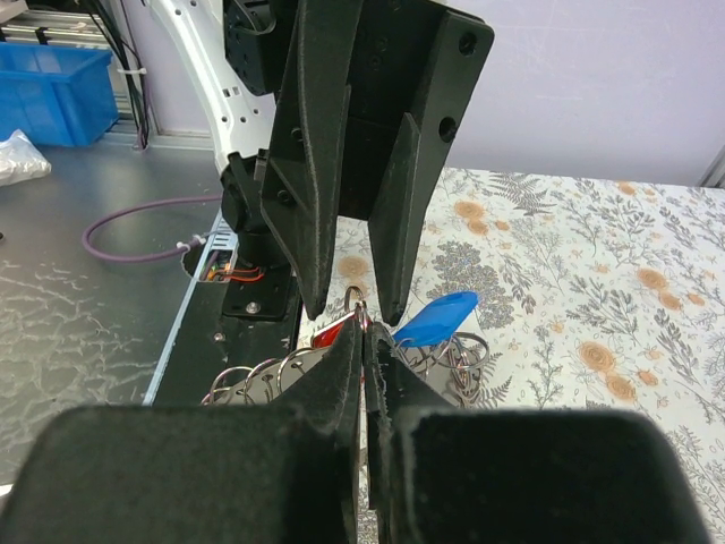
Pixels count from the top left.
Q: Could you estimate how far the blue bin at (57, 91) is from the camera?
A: 64.5 cm
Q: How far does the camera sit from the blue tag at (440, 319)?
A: 15.2 cm
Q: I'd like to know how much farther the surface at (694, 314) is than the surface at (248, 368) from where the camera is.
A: 10.6 cm
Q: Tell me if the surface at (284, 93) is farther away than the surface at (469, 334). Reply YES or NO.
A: NO
